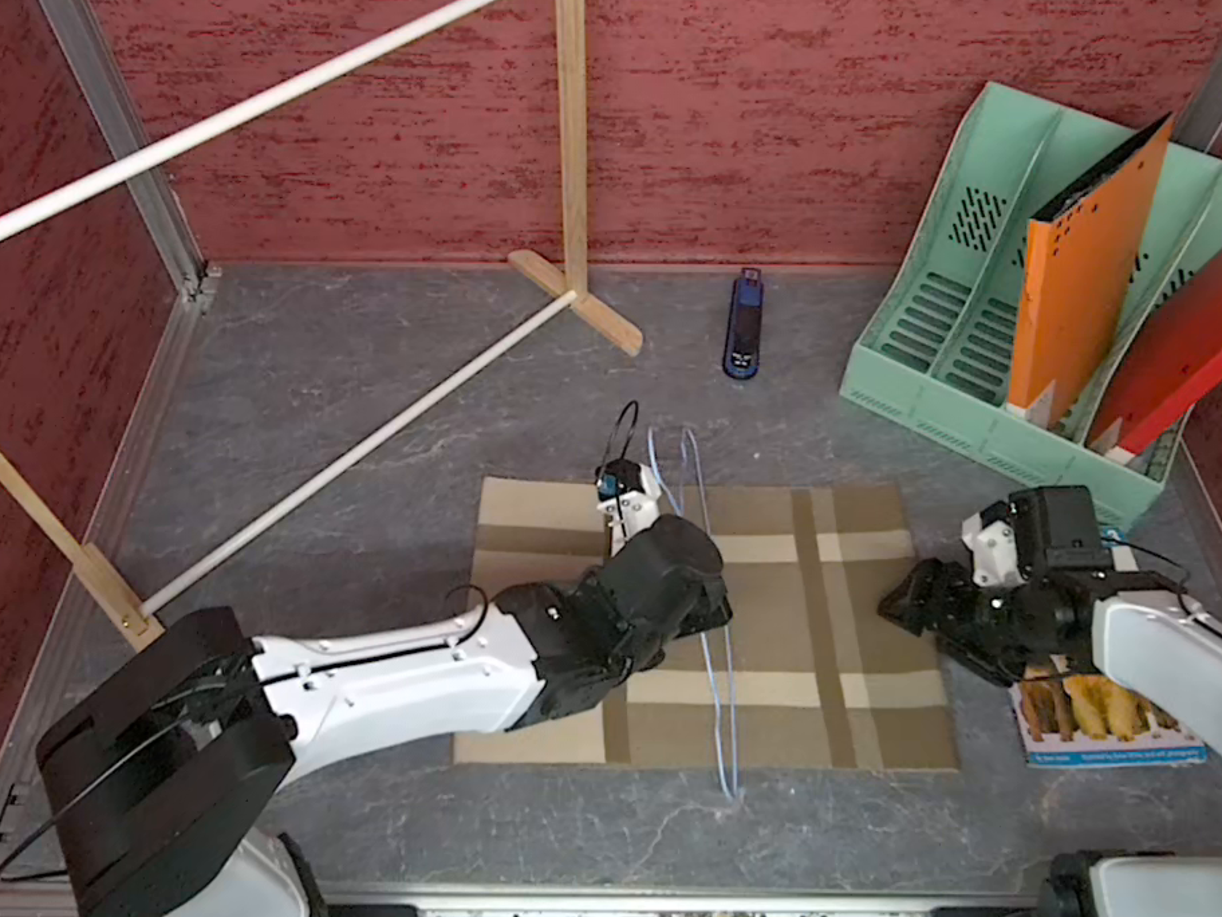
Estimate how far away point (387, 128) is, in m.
1.107
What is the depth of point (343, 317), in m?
1.190
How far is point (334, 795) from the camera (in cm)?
83.6
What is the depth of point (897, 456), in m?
1.068
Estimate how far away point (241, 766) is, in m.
0.429
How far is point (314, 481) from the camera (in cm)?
100.8
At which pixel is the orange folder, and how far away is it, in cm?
(1077, 260), 86.2 cm
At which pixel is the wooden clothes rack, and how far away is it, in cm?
(574, 132), 99.2 cm
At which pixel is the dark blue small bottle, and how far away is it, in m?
(747, 321), 1.172 m
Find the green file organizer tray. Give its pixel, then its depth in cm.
(938, 331), 116.6 cm
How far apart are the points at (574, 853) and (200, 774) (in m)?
0.464
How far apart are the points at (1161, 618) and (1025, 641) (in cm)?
16.8
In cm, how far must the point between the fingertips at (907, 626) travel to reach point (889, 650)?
3.6
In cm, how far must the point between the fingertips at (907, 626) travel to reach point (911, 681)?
5.1
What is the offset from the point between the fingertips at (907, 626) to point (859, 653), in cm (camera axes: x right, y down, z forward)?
-4.7, 2.3, -0.7
